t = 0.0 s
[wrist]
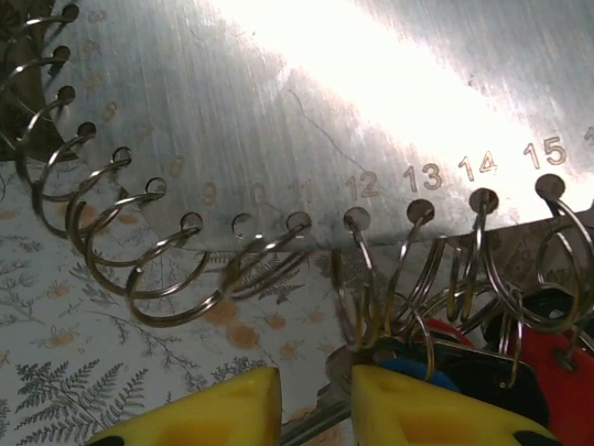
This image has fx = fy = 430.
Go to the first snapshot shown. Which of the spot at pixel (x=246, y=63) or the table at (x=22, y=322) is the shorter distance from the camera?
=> I'd say the spot at pixel (x=246, y=63).
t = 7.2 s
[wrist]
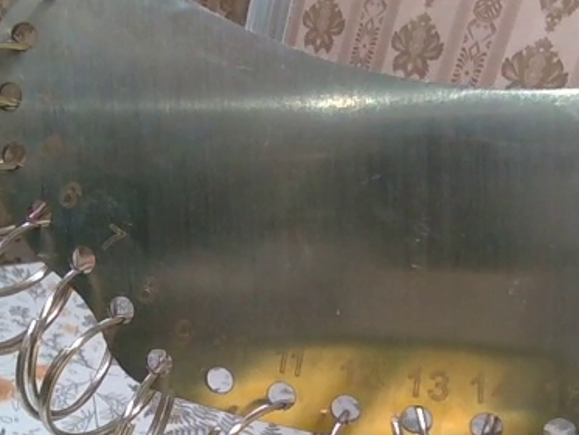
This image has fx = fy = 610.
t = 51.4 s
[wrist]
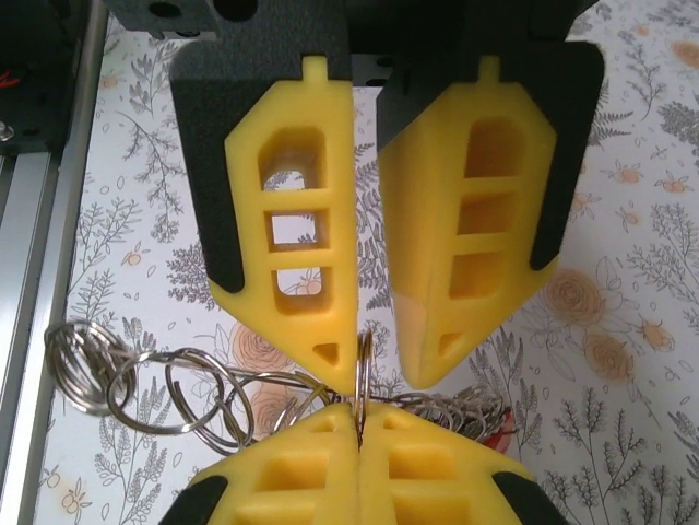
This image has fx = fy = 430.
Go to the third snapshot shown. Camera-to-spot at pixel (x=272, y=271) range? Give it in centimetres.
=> It's about 7.6 centimetres away.
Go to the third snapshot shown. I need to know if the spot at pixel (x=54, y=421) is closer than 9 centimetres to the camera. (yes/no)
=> No
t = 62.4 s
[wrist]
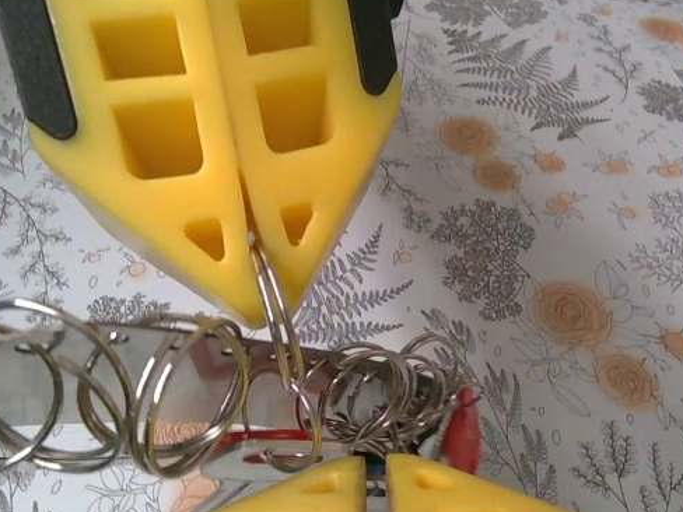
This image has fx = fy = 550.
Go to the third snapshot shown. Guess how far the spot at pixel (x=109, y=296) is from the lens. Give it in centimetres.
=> Looks like 25.3 centimetres.
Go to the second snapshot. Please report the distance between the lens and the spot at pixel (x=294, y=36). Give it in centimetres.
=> Approximately 82.3 centimetres.
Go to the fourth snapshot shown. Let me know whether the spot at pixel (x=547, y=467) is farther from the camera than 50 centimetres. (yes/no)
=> No
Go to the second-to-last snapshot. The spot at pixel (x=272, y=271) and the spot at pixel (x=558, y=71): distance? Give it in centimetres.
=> 5.8 centimetres
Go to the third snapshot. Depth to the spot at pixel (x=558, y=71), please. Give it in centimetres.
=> Its depth is about 6.9 centimetres.
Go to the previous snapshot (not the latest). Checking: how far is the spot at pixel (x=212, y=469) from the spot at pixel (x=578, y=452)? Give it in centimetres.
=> About 22.8 centimetres.
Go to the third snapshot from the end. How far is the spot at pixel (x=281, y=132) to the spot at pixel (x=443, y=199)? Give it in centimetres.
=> Around 2.3 centimetres, point to point.
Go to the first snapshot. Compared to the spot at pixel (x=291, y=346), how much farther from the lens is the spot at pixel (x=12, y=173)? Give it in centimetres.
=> About 13.9 centimetres further away.
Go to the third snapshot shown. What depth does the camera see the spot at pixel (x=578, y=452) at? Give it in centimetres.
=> About 22.8 centimetres from the camera.
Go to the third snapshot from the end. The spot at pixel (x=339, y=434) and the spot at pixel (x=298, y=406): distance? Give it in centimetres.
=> They're about 0.7 centimetres apart.
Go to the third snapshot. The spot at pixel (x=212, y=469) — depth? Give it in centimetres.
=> I'd say 6.6 centimetres.
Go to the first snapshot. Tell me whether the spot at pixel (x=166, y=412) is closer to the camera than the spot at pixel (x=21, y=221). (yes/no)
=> Yes
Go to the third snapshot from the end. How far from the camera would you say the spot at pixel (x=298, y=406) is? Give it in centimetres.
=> 8.9 centimetres from the camera.
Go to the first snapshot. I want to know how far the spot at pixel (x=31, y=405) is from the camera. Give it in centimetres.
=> 29.8 centimetres, roughly.
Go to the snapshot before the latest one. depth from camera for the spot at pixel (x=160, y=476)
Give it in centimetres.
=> It's roughly 20.9 centimetres from the lens.
